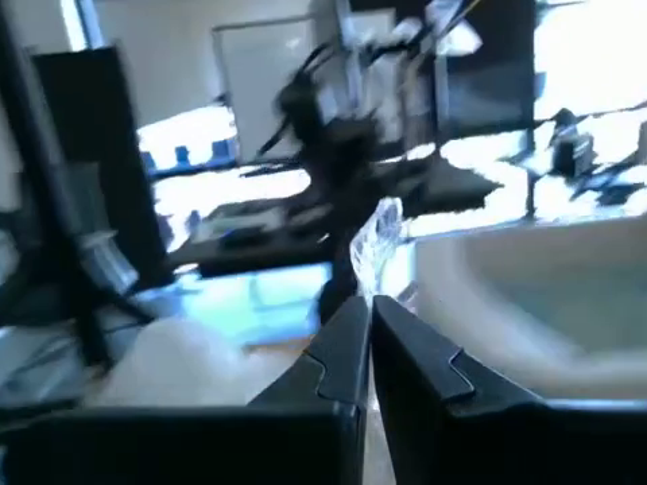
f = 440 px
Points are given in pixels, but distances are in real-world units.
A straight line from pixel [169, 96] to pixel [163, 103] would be 4 centimetres long.
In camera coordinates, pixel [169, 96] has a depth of 214 centimetres.
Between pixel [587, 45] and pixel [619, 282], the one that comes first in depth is pixel [619, 282].
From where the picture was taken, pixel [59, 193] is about 57 centimetres away.
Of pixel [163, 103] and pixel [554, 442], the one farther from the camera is pixel [163, 103].
